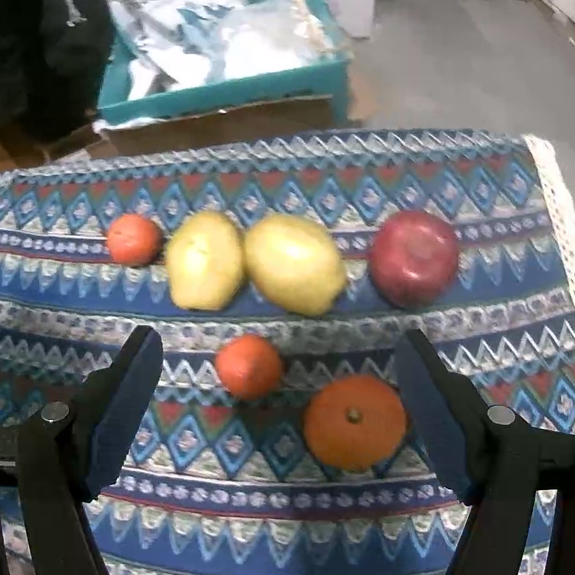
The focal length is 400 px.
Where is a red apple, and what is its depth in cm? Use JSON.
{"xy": [412, 260], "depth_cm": 25.5}
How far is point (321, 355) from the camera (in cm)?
28.8
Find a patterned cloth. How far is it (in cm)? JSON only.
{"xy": [221, 514], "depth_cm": 22.0}
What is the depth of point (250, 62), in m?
0.507
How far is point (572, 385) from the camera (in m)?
0.221
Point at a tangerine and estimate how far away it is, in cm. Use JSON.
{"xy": [355, 422], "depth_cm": 21.1}
